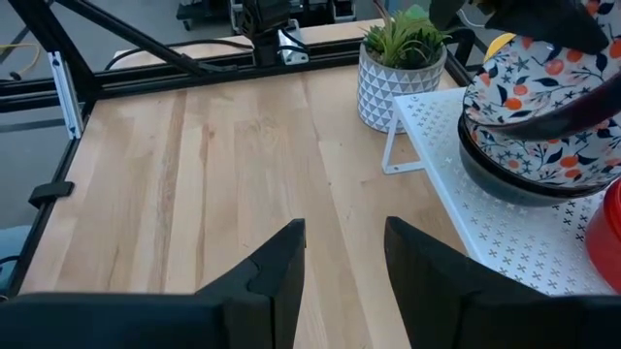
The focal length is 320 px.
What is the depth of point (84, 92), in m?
0.617
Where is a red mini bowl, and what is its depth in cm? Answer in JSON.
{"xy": [604, 224], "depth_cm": 23.4}
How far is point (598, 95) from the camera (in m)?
0.187
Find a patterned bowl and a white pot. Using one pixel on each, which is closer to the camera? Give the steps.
Patterned bowl: pixel (544, 85), depth ~ 23.8 cm
White pot: pixel (386, 82), depth ~ 46.7 cm
Depths: 23.8 < 46.7
Answer: patterned bowl
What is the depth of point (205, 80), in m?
0.645
